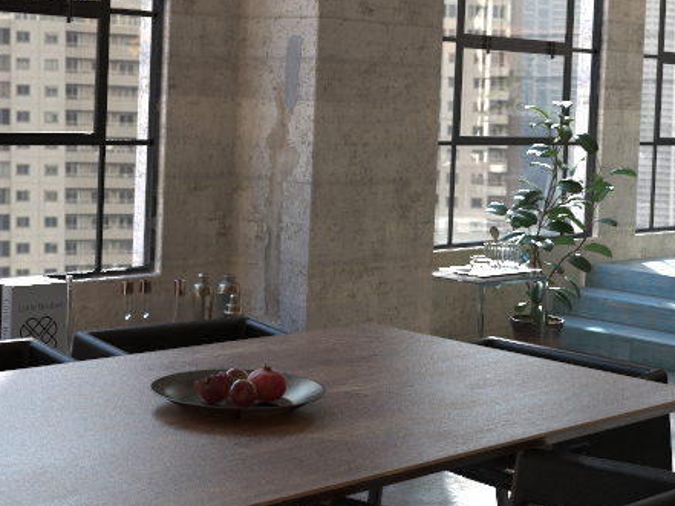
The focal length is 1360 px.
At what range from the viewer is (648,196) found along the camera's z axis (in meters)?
9.80

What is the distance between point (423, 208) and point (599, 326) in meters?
1.97

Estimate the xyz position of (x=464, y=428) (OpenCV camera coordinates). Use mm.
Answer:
(301, 415, 3274)

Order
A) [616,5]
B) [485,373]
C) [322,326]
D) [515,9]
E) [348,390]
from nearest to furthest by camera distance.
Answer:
[348,390] → [485,373] → [322,326] → [515,9] → [616,5]

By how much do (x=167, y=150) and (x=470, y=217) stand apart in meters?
2.46

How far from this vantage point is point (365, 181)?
677 cm

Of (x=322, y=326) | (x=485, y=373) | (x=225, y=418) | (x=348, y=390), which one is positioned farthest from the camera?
(x=322, y=326)

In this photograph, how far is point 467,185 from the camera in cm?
835

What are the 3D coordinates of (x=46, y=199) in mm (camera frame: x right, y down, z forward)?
(-1337, -247, 6224)

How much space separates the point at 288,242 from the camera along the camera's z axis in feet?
21.8

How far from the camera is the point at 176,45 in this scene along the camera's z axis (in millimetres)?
6556

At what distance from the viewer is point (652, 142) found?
9756 mm

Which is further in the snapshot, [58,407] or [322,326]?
[322,326]

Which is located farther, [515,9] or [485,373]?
[515,9]

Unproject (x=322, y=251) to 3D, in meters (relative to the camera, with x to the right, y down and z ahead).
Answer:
(-0.07, -0.01, 6.61)

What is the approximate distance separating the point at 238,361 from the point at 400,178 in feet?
10.3

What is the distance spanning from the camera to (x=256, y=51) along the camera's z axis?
674 cm

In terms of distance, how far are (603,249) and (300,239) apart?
2113mm

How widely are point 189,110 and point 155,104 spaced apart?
181 millimetres

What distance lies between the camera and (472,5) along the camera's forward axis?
8.20 metres

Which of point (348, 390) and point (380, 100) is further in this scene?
point (380, 100)

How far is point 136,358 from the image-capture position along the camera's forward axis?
12.9ft

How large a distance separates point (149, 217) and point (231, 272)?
57 cm
